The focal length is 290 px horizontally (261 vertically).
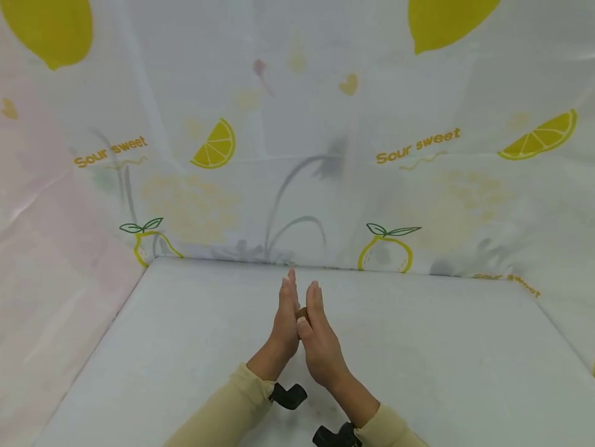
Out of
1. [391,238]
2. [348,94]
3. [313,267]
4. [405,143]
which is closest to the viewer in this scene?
[348,94]

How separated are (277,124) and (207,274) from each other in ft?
1.549

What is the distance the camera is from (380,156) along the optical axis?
1.832 feet

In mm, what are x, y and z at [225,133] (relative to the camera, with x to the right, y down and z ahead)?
(-135, -186, 535)

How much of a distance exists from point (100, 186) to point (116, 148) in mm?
111

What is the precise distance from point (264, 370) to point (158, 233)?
0.503 m

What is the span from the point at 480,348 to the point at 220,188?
2.055ft

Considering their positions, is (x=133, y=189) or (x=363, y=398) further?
(x=133, y=189)

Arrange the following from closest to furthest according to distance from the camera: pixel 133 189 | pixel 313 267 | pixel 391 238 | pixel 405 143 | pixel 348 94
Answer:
pixel 348 94 < pixel 405 143 < pixel 133 189 < pixel 391 238 < pixel 313 267

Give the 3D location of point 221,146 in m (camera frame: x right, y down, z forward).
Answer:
(-0.147, -0.164, 0.552)

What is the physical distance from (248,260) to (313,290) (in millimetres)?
325

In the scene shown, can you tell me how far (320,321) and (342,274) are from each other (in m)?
0.337

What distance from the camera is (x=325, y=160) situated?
577 millimetres

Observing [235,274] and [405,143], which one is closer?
[405,143]

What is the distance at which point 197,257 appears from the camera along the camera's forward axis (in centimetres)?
79.1

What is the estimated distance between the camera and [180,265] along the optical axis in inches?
30.94

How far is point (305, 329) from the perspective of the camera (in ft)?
1.359

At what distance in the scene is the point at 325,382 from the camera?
0.417 metres

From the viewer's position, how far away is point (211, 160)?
0.570 m

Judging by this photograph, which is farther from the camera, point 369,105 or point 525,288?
point 525,288

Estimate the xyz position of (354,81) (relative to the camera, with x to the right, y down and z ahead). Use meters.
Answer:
(0.091, -0.255, 0.485)

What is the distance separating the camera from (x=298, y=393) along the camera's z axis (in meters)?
0.449

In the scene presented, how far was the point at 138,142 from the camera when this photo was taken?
0.554m
